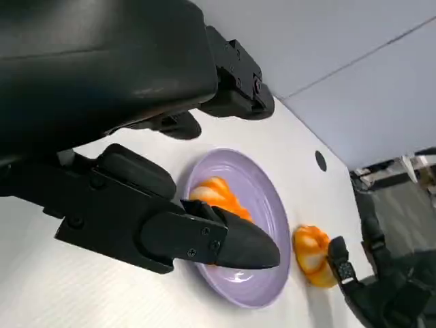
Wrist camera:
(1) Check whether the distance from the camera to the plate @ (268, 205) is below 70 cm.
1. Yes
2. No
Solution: 1
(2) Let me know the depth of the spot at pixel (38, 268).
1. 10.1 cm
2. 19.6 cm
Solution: 2
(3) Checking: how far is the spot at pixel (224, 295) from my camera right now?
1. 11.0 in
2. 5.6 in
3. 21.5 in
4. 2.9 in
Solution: 1
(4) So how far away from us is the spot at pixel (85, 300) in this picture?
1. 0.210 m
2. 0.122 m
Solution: 1
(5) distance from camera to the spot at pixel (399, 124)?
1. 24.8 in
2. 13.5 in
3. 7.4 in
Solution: 1
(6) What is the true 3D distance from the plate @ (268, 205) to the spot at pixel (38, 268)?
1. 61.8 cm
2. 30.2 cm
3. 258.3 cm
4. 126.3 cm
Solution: 2
